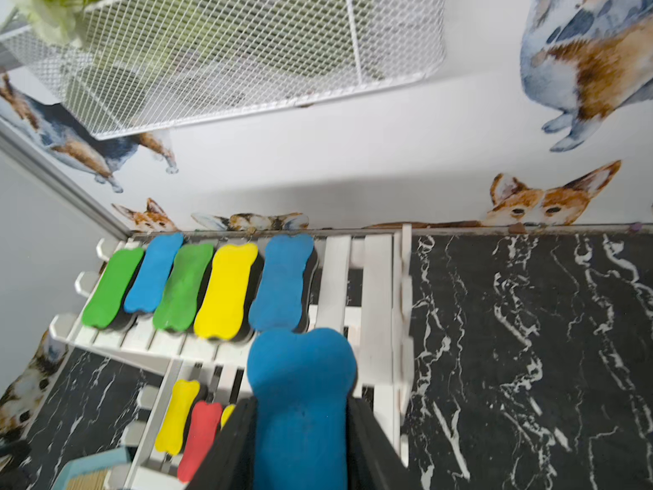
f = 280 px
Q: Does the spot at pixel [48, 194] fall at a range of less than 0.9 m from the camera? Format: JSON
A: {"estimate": true}
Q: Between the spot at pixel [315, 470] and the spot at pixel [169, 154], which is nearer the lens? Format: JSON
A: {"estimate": "spot at pixel [315, 470]"}
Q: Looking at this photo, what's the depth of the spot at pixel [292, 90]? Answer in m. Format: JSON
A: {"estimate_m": 0.252}
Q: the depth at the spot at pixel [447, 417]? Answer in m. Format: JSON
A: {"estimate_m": 0.386}
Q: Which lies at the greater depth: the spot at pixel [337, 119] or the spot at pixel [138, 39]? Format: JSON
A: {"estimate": "spot at pixel [337, 119]"}
